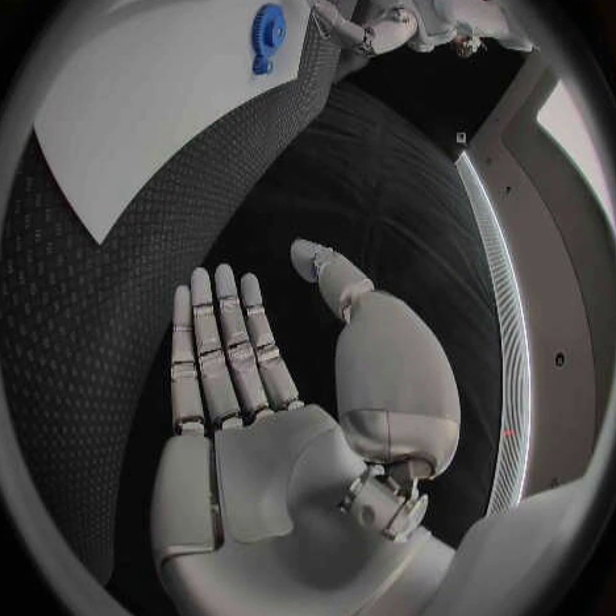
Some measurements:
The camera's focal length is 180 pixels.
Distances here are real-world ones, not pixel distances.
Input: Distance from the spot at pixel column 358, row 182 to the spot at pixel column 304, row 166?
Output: 5.1 inches
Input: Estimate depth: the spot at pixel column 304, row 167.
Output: 13.8 inches
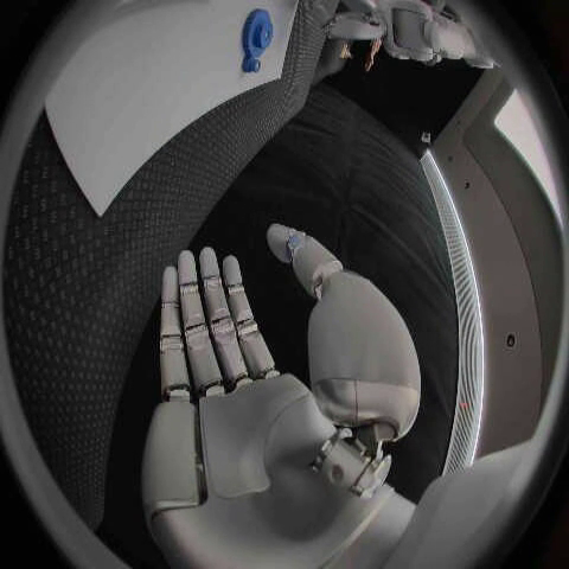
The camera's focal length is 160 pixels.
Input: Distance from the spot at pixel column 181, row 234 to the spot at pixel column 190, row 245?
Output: 1.6 inches
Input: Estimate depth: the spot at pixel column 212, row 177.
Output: 8.9 inches
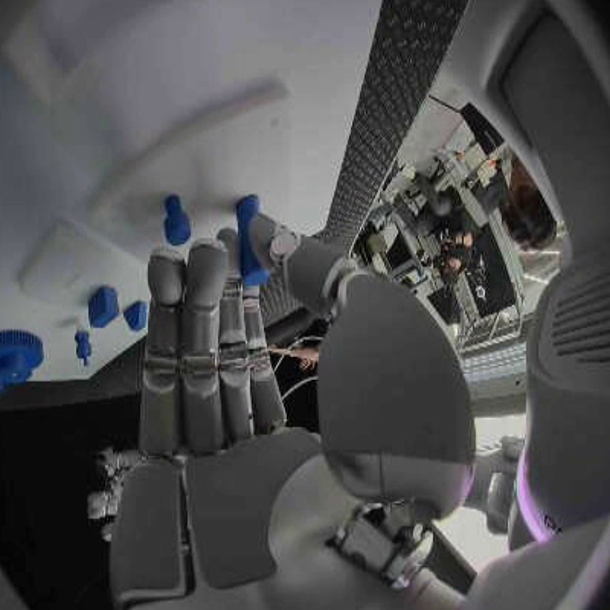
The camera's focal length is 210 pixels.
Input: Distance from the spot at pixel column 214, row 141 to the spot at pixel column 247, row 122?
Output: 0.7 inches
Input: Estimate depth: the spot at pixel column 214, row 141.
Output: 3.2 inches
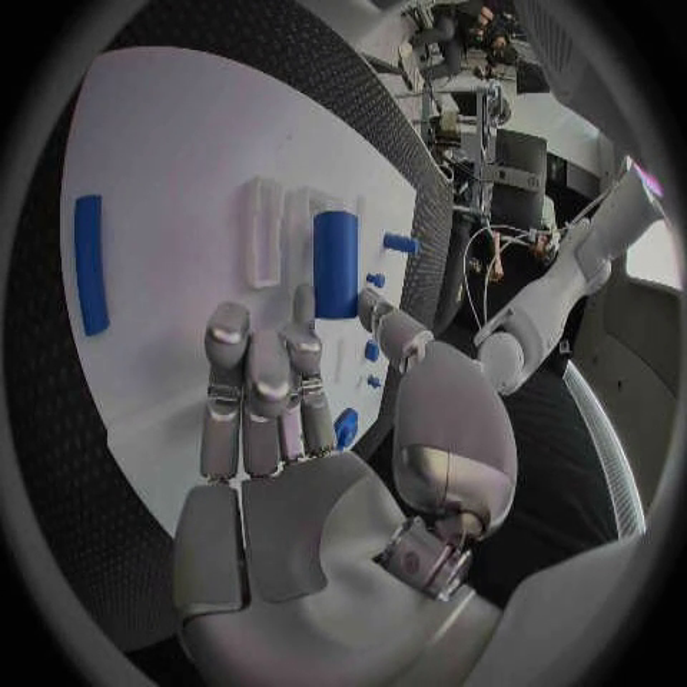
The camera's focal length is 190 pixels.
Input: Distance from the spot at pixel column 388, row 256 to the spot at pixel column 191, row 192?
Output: 9.2 inches
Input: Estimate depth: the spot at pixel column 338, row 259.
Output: 4.9 inches
